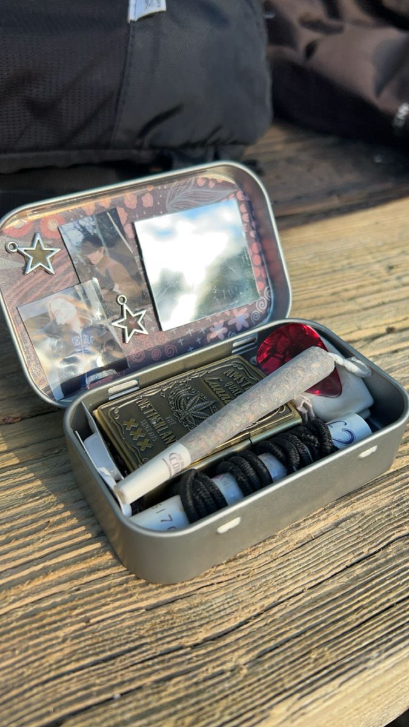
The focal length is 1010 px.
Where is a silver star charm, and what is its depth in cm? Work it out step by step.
Position in the image: (36, 254)
Opposite edges: (6, 245), (50, 259)
Size in the image = √((50 - 6)² + (259 - 245)²) = 46 px
Actual size ≈ 1.4 cm
Depth = focal length · actual size / size in the image = 1010 · 1.4 / 46 = 30.7 cm
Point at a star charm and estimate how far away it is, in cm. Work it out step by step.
Position in the image: (128, 323)
Opposite edges: (120, 295), (134, 332)
Size in the image = √((134 - 120)² + (332 - 295)²) = 40 px
Actual size ≈ 1.2 cm
Depth = focal length · actual size / size in the image = 1010 · 1.2 / 40 = 30.3 cm
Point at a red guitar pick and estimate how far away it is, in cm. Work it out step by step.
Position in the image: (291, 349)
Opposite edges: (269, 335), (341, 388)
Size in the image = √((341 - 269)² + (388 - 335)²) = 89 px
Actual size ≈ 2.8 cm
Depth = focal length · actual size / size in the image = 1010 · 2.8 / 89 = 31.8 cm
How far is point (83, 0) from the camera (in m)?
0.33
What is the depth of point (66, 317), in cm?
30.0
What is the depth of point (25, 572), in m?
0.27
